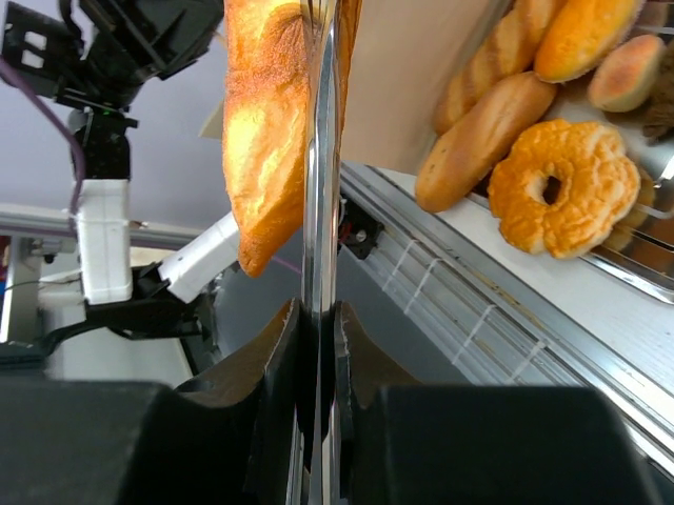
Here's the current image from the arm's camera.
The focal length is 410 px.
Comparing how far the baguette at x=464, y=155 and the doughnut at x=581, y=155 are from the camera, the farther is the baguette.
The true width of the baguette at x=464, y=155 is 63 millimeters.
